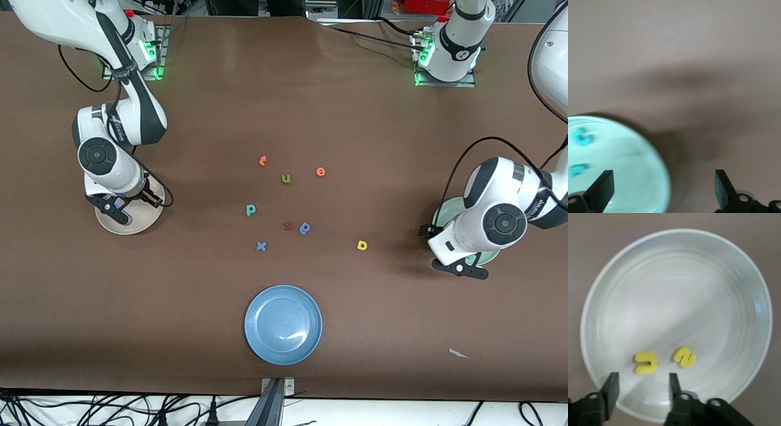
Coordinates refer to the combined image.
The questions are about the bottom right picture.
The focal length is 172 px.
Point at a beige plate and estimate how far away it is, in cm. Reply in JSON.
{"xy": [690, 279], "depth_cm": 18.0}
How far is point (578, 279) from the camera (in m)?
0.170
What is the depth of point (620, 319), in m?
0.176
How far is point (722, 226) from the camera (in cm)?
18.1
